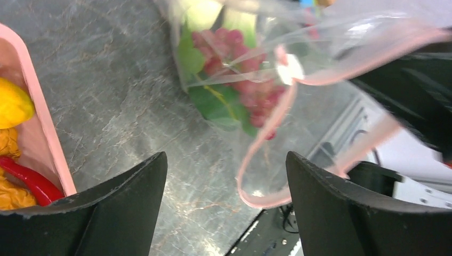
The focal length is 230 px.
**When listing objects in order starting from the image's right edge, does the red chili at (46, 192) come before or after the gripper?
(a) before
(b) after**
(b)

**Splitting the photo into two halves along a vertical line through the gripper, is the red chili at (46, 192) found in the right or left part?
(a) right
(b) left**
(b)

**Which way should the camera pan to bring the pink basket at (42, 158) to the centre of the view, left or right?
(a) left
(b) right**
(a)

